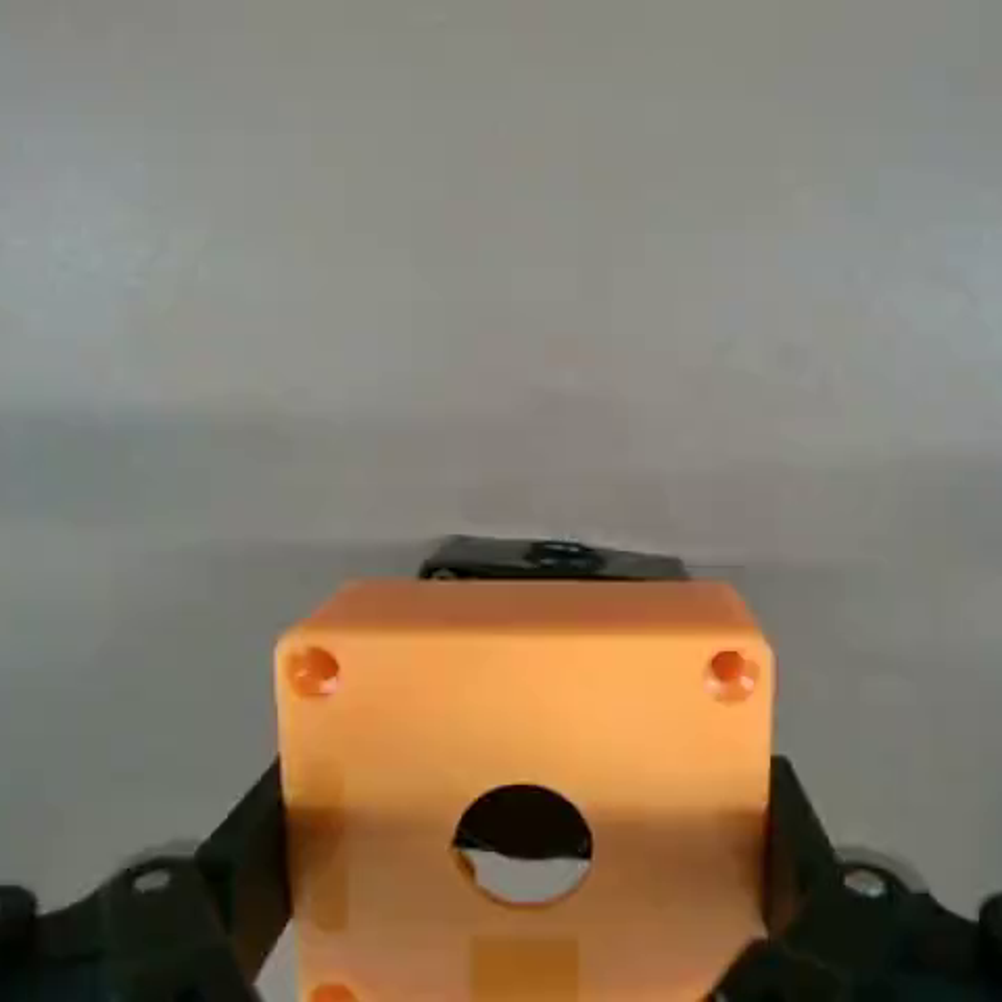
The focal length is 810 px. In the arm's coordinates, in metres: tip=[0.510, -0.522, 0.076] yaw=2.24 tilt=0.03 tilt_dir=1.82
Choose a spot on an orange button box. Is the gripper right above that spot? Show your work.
Orange button box: at (522, 783)
Where the gripper would land: (539, 775)
Gap right in the image ≈ -0.001 m
Gap up in the image ≈ 0.013 m
Image right, in the arm's axes = (cos(yaw), sin(yaw)) = (cos(2.24), sin(2.24)) = (-0.620, 0.784)
Image up, in the arm's axes = (-sin(yaw), cos(yaw)) = (-0.784, -0.620)
Move = gap right × image right + gap up × image up = -0.001 × (-0.620, 0.784) + 0.013 × (-0.784, -0.620) = (-0.010, -0.009) m
Target = tip + move = (0.510, -0.522) + (-0.010, -0.009) = (0.500, -0.531) m
Length of the move = √((-0.010)² + (-0.009)²) = 0.013 m
Lined up (within 0.02 m)? 0.013 < 0.02, so yes
